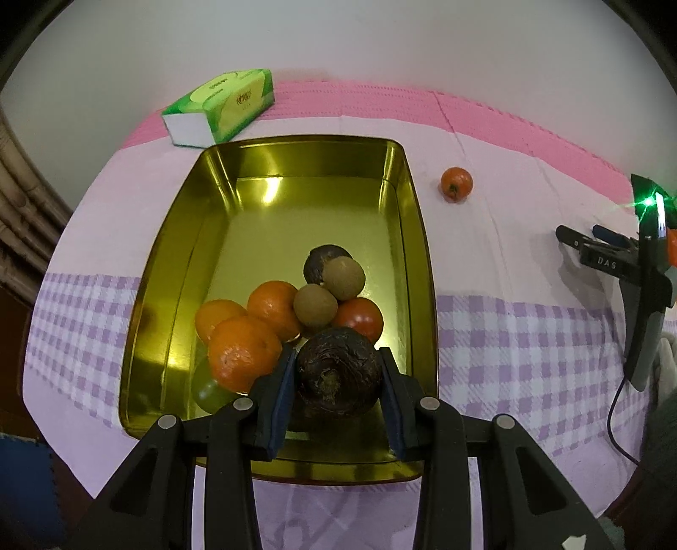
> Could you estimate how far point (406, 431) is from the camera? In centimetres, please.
6.7
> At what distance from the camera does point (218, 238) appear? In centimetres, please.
20.2
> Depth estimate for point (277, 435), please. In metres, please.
0.070
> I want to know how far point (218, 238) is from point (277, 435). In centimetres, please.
17.7
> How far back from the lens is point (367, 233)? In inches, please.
8.0
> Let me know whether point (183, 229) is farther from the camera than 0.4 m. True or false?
False
